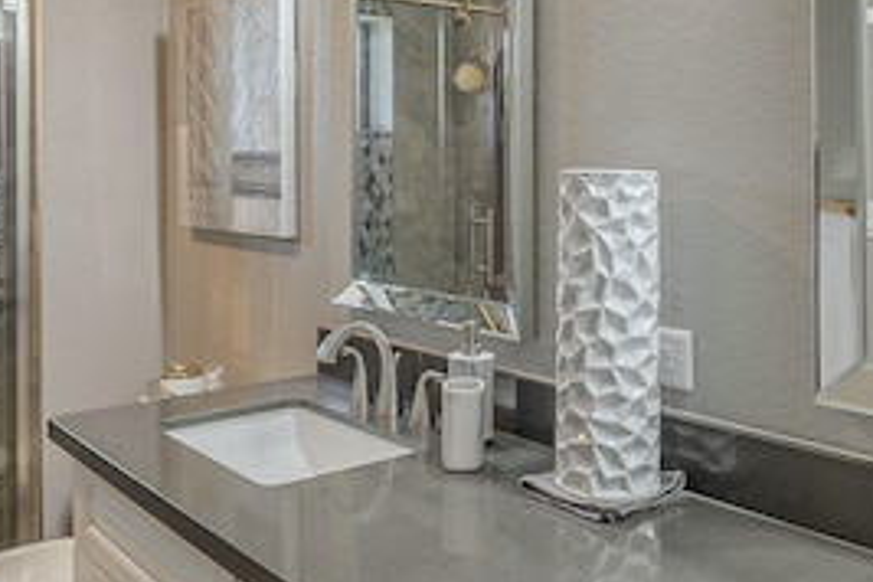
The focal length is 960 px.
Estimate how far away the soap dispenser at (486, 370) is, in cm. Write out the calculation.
Edges: (480, 320), (484, 442)
Real span: about 19.8 cm
Apparent span = sqrt((484 - 480)^2 + (442 - 320)^2) = 122 px
Distance = focal length * real span / apparent span = 960 * 19.8 / 122 = 155.8 cm
